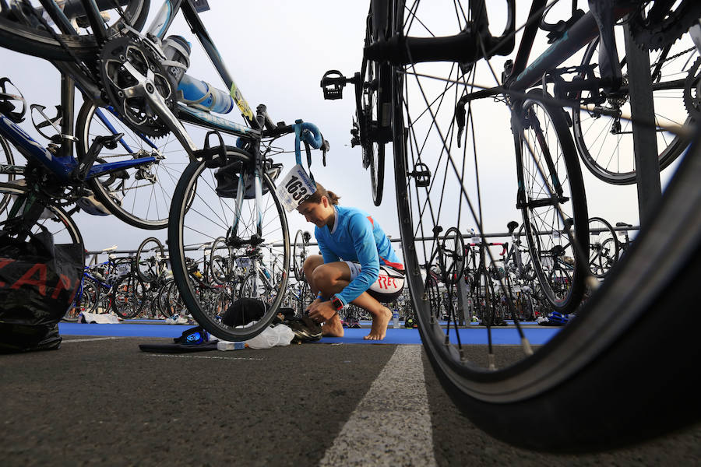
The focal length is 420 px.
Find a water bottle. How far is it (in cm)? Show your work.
Position in the image: (204, 96)
Edge pixels: (178, 84), (233, 108)
Size in pixels = sqrt((233 - 178)^2 + (108 - 84)^2) = 60 px
True size: about 21.1 cm
Distance from the camera = focal length * true size / size in pixels = 420 * 21.1 / 60 = 147.7 cm
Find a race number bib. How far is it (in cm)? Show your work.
Position in the image: (295, 188)
Edge pixels: (285, 208), (304, 169)
Size in pixels = sqrt((304 - 285)^2 + (208 - 169)^2) = 43 px
True size: about 14.8 cm
Distance from the camera = focal length * true size / size in pixels = 420 * 14.8 / 43 = 144.6 cm
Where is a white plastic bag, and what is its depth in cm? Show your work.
Position in the image: (272, 337)
Edge pixels: (246, 343), (293, 332)
Size in pixels = sqrt((293 - 246)^2 + (343 - 332)^2) = 48 px
True size: about 16.7 cm
Distance from the camera = focal length * true size / size in pixels = 420 * 16.7 / 48 = 146.1 cm
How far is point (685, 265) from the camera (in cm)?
36.1
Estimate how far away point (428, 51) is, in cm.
74.0
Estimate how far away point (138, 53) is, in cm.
121.1
